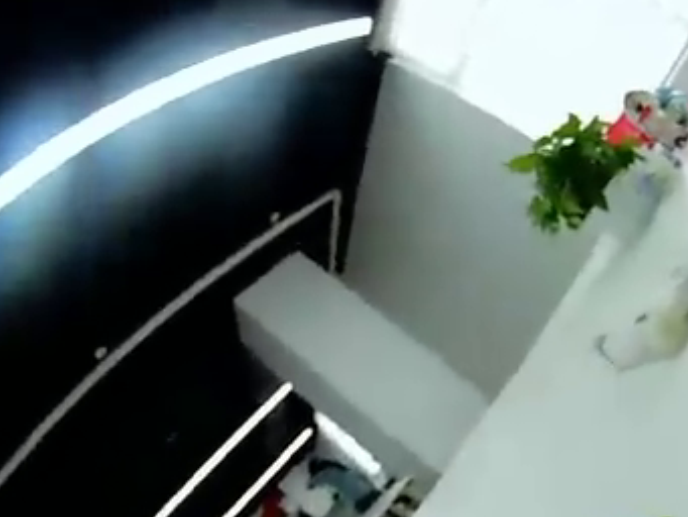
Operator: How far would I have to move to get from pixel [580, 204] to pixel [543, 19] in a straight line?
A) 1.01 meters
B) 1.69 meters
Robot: B
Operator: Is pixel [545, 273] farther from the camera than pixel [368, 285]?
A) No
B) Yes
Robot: A
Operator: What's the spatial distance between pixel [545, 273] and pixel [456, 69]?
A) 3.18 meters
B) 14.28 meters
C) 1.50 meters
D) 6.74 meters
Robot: C
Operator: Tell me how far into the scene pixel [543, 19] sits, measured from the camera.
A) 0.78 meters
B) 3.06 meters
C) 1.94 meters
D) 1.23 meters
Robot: C
